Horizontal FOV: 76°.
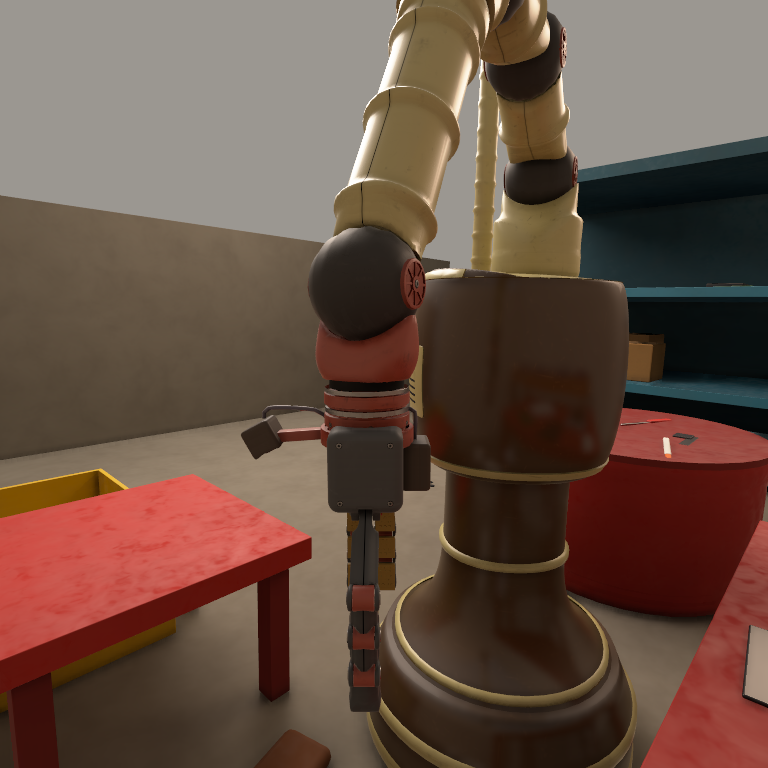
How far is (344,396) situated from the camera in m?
0.341

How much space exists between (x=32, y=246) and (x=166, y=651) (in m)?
2.436

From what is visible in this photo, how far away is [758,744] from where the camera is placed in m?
0.416

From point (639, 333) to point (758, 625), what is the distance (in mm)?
3109

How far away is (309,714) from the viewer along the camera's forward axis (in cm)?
104.7

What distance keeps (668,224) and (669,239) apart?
0.104 meters

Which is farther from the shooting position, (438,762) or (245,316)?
(245,316)

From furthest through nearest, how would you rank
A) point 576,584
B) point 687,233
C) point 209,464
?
point 687,233 → point 209,464 → point 576,584

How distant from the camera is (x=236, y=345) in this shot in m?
3.618

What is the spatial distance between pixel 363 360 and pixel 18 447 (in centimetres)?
315.1

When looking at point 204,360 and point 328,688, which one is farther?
point 204,360

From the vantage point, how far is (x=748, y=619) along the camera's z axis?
1.931 ft

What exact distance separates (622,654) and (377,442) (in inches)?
50.87

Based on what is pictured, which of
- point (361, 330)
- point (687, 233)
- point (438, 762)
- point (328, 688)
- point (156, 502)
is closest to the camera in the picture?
point (361, 330)

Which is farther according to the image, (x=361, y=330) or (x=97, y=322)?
(x=97, y=322)

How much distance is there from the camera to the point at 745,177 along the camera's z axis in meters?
2.684

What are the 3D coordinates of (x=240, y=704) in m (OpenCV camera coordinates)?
(-0.313, 0.699, 1.069)

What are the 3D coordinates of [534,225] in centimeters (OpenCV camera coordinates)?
(26.2, -27.6, 85.4)

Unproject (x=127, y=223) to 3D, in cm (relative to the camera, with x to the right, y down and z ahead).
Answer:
(-156.4, -97.9, 299.1)

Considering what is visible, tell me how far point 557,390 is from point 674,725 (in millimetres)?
446

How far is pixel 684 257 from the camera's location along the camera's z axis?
336.8cm

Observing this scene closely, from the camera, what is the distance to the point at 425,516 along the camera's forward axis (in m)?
2.070

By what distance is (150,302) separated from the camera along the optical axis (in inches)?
123.72
